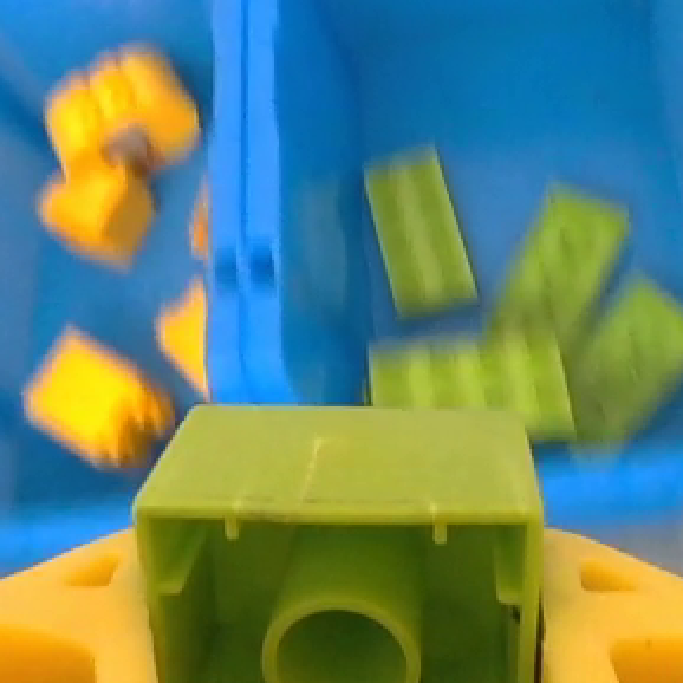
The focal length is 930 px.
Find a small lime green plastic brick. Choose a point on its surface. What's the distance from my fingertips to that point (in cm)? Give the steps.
Where the fingertips would meet: at (367, 580), depth ~ 9.3 cm
Small lime green plastic brick: at (431, 275), depth ~ 35.5 cm
Forward = object depth - fingertip depth = 35.5 - 9.3 = 26.2 cm
Right of the fingertips ~ 2.5 cm
Down from the fingertips ~ -1.9 cm
Total distance = sqrt(forward**2 + right**2 + down**2) = sqrt(26.2**2 + 2.5**2 + (-1.9)**2) = 26.4 cm
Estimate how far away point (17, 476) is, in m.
0.372
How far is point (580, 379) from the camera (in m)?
0.324
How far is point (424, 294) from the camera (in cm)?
35.3
